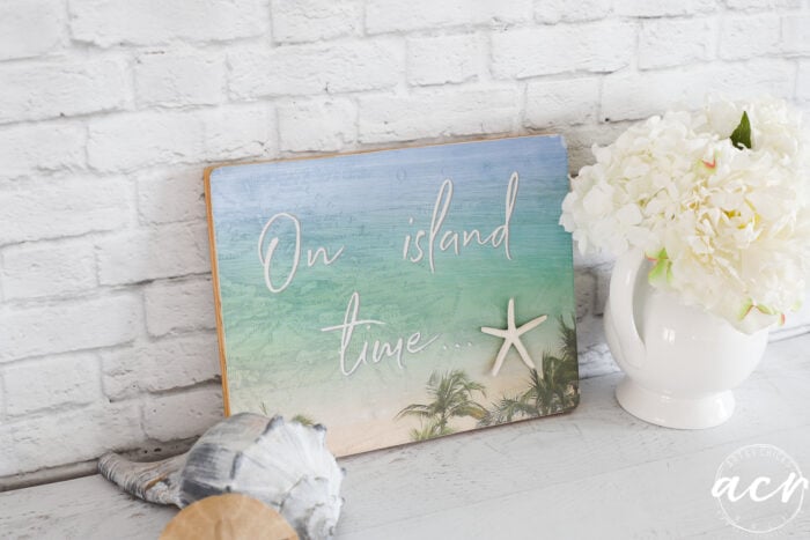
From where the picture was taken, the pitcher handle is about 1149 millimetres away.
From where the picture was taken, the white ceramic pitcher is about 1140 millimetres away.
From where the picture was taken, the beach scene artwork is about 1142 millimetres away.
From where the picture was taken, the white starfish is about 1180 millimetres away.
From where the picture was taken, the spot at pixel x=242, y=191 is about 1083 millimetres away.
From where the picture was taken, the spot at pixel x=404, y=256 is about 1141 millimetres away.
